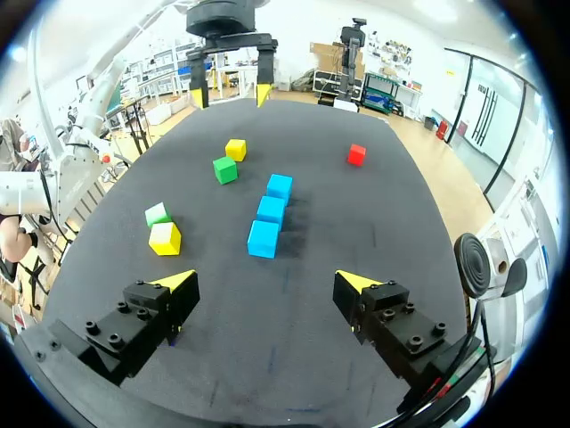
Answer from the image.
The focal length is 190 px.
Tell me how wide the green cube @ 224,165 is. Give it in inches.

Roughly 1.4 in.

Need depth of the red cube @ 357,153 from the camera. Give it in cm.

Roughly 32.9 cm.

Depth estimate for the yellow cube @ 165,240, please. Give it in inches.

Roughly 7.4 in.

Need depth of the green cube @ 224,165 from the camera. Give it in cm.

Roughly 28.2 cm.

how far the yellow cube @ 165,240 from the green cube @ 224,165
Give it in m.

Roughly 0.148 m.

